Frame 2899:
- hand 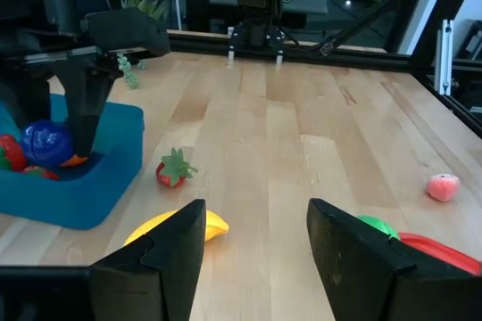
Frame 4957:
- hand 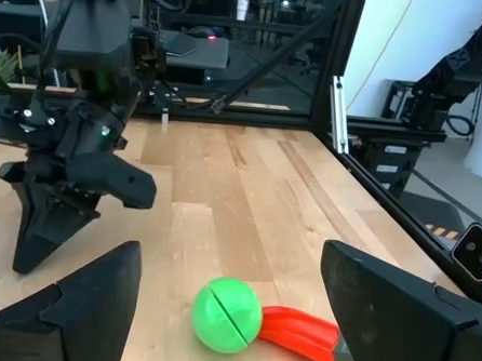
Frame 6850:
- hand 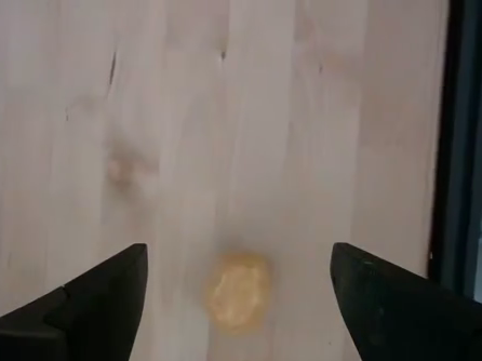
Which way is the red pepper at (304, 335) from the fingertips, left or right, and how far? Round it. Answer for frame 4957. 6 centimeters right
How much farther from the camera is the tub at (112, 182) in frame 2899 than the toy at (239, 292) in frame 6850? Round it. 4 centimeters
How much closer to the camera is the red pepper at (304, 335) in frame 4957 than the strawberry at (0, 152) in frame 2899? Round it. 5 centimeters
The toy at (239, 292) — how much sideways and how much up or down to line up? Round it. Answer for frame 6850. 2 centimeters right and 8 centimeters down
